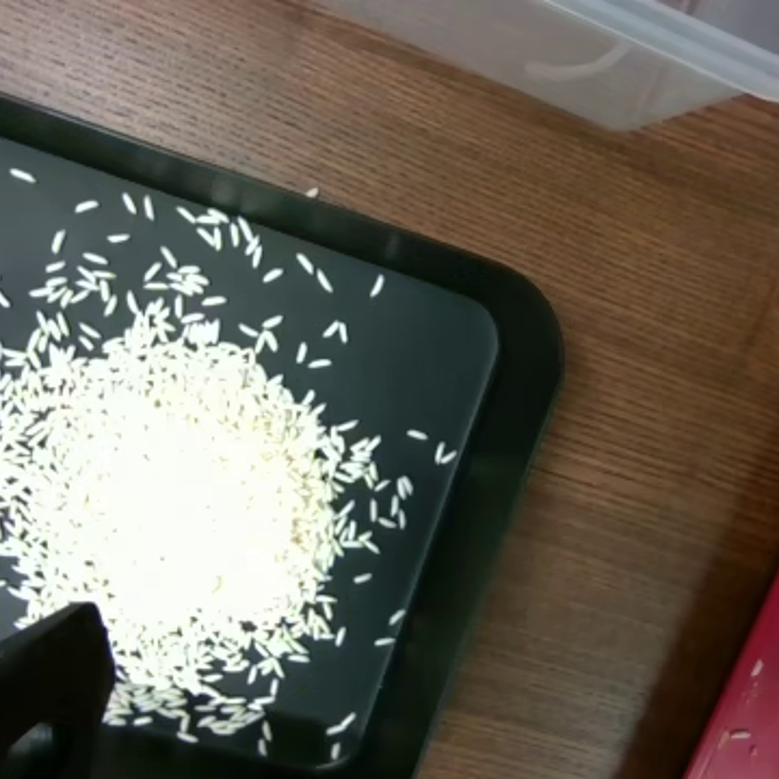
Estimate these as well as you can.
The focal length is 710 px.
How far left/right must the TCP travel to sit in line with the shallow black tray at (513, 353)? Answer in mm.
right 18 millimeters
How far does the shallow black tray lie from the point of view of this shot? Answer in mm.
213 millimeters
